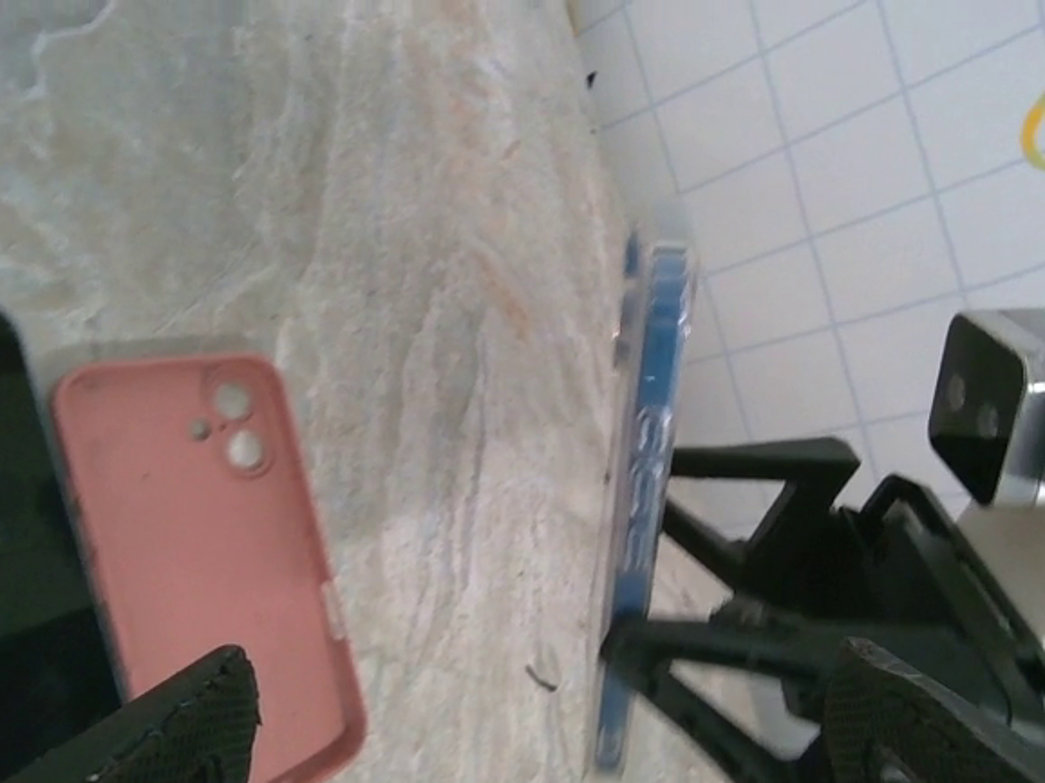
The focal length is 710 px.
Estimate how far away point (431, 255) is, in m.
0.353
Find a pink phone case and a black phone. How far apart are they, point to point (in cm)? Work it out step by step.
Pink phone case: at (187, 480), depth ≈ 23.0 cm
Black phone: at (35, 669), depth ≈ 18.1 cm
Gap in the image plane ≈ 4.9 cm
Depth gap = 23.0 - 18.1 = 4.9 cm
Distance = sqrt(gap in the image plane^2 + depth gap^2) = sqrt(4.9^2 + 4.9^2) = 6.9 cm
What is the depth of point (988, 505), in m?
0.174
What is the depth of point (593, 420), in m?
0.444
